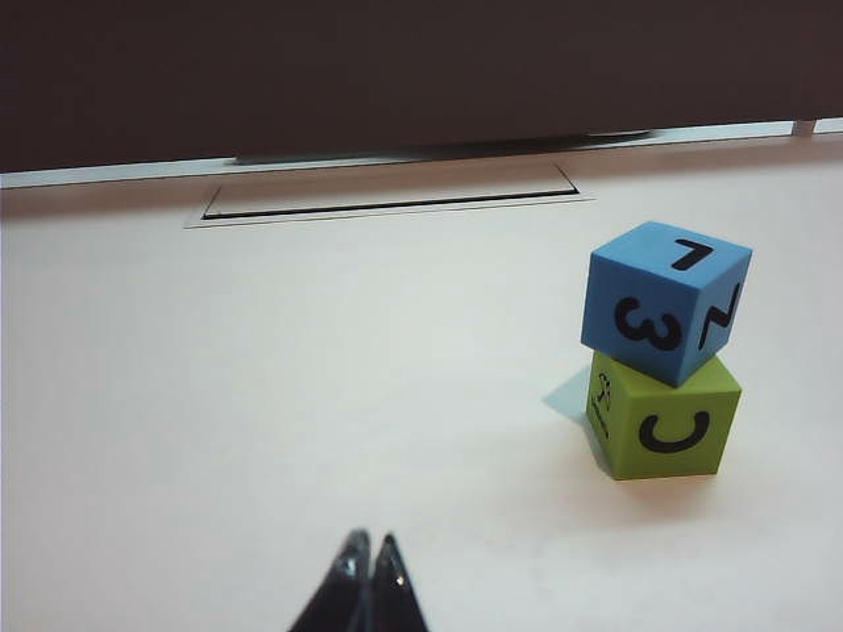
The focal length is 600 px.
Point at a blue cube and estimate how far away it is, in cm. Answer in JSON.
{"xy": [663, 295], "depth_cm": 24.9}
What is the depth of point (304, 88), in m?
0.641
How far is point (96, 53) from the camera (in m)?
0.605
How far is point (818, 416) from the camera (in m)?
0.317
